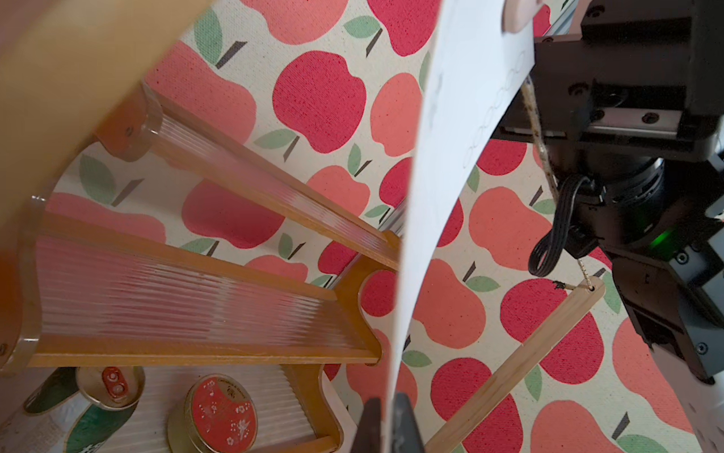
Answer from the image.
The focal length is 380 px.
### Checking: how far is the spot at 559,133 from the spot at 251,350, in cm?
34.9 centimetres.

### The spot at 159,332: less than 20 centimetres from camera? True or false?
False.

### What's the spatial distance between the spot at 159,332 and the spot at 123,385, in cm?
4.2 centimetres.

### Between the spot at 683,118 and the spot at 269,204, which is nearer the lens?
The spot at 683,118.

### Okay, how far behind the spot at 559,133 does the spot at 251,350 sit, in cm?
24.4 centimetres.

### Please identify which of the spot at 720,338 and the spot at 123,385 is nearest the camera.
The spot at 720,338.

